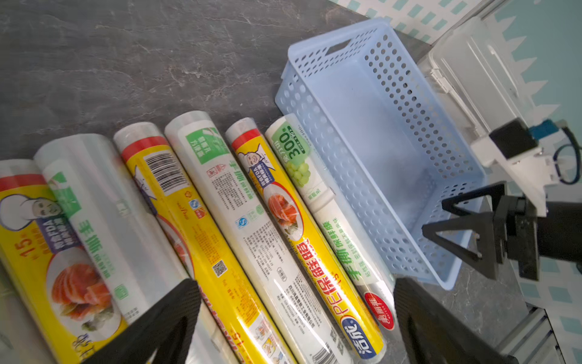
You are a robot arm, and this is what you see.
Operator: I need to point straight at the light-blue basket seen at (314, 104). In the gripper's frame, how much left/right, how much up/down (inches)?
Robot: 1.1 inches right; 2.0 inches up.
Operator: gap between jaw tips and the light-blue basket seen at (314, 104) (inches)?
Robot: 8.2 inches.
